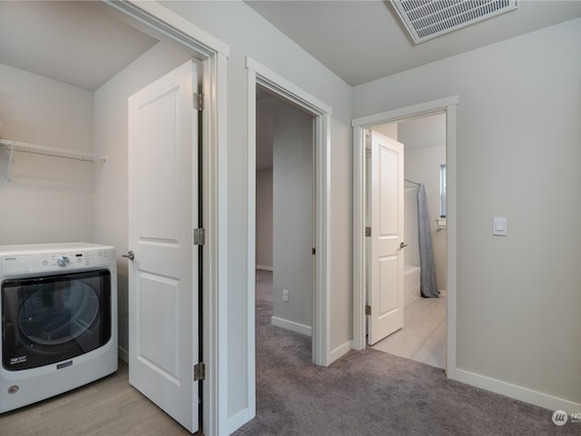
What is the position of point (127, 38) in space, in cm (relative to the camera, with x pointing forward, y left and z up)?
(206, 110, 121)

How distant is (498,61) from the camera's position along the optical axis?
6.56 ft

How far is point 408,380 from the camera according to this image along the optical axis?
2150mm

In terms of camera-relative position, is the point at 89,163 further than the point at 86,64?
Yes

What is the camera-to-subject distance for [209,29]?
1.55m

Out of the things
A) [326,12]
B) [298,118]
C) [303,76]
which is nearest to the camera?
[326,12]

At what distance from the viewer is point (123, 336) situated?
252 cm

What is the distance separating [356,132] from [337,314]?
1.61 metres

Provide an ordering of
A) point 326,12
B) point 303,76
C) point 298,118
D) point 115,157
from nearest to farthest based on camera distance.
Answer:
point 326,12, point 303,76, point 115,157, point 298,118

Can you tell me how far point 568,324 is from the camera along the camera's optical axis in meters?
1.77

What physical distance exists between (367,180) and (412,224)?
3.04 meters

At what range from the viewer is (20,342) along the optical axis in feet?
6.09

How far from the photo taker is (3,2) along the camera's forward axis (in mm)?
1718

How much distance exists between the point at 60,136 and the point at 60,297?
4.91 ft

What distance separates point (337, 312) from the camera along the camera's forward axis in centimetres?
252

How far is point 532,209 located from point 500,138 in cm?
51

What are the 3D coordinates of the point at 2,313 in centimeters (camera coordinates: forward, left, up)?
(179, 166, -55)

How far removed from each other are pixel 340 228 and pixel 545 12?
1885 millimetres

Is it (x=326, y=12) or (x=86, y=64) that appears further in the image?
(x=86, y=64)

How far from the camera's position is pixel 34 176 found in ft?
8.45

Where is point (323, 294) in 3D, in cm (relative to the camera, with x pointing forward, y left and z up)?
(238, -27, -61)

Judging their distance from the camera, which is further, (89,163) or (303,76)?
(89,163)

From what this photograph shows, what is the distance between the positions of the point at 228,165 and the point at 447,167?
1.61 meters
